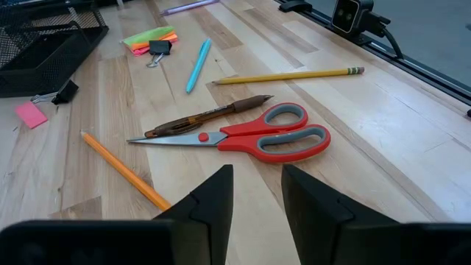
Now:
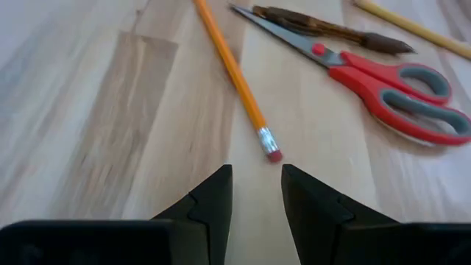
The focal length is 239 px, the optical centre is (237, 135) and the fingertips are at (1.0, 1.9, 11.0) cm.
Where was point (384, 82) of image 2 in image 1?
[257, 133]
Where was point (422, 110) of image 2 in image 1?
[290, 138]
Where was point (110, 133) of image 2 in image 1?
out of view
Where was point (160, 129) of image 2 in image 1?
out of view
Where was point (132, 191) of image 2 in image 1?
out of view
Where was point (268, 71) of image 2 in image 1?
[176, 174]
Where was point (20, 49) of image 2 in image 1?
out of view
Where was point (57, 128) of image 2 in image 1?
out of view
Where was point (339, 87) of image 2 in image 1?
[231, 153]
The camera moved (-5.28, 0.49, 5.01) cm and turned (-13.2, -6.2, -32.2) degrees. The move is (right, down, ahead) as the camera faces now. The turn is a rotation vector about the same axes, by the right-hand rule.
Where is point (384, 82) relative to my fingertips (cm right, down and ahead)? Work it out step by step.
Match in image 1: (257, 133)
Lens distortion: small
Without the rotation = (257, 133) rotated by (13.2, 6.2, 32.2) degrees = (296, 98)
Parallax in x = 296 − 384 = -88 px
Pixels from centre = 296 − 237 = 59 px
Depth = (focal length × move right − pixels from centre × move ahead) / parallax = (239 × (-5.28) − 59 × 5.01) / (-88) = (-1261.92 − 295.59) / (-88) = -1557.51 / (-88) = 17.7 cm
Right of the camera = (x − centre x) × depth / focal length = (384 − 237) × 17.7 / 239 = 10.9 cm
Down from the camera = (y − centre y) × depth / focal length = (82 − 135) × 17.7 / 239 = -3.9 cm
From the fingertips = (right, down, depth) − fingertips = (10.9, -3.9, 17.7) − (1.0, 1.9, 11.0) = (9.9, -5.8, 6.7) cm
Between the fingers? no
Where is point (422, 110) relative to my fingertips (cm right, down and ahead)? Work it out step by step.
Match in image 1: (290, 138)
Lens distortion: small
Without the rotation = (290, 138) rotated by (13.2, 6.2, 32.2) degrees = (322, 121)
Parallax in x = 322 − 422 = -100 px
Pixels from centre = 322 − 237 = 85 px
Depth = (focal length × move right − pixels from centre × move ahead) / parallax = (239 × (-5.28) − 85 × 5.01) / (-100) = (-1261.92 − 425.85) / (-100) = -1687.77 / (-100) = 16.9 cm
Right of the camera ≈ 13.3 cm
Down from the camera ≈ -1.8 cm
From the fingertips = (right, down, depth) − fingertips = (13.3, -1.8, 16.9) − (1.0, 1.9, 11.0) = (12.3, -3.7, 5.9) cm
Between the fingers? no
